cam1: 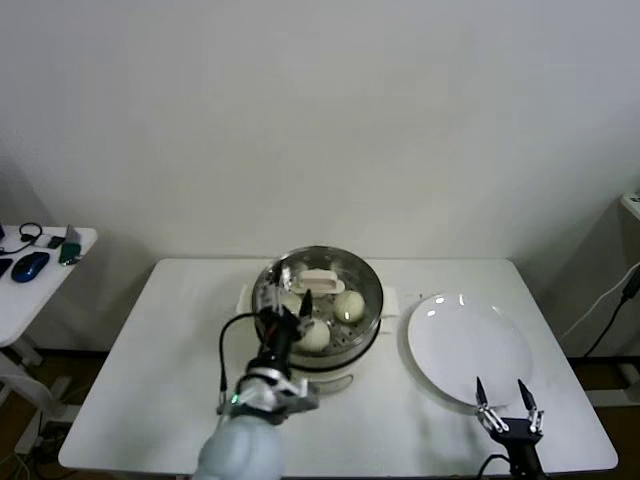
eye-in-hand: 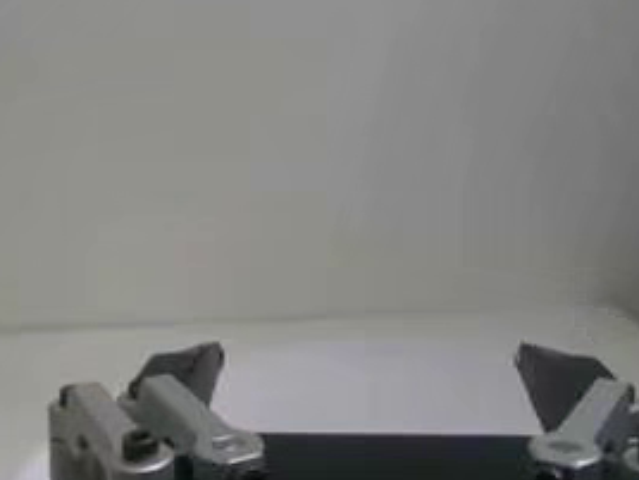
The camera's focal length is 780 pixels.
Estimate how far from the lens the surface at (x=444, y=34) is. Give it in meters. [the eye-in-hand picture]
0.665 metres.
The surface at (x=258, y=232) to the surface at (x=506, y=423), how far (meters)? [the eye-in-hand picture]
0.295 metres.
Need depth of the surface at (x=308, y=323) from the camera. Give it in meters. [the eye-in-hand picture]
0.701 metres.
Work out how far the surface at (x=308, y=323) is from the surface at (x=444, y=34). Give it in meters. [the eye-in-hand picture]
0.280 metres.
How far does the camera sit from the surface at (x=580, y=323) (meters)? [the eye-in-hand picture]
0.677 metres.
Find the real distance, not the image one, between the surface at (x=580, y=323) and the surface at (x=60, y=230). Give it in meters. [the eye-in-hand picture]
0.457 metres.
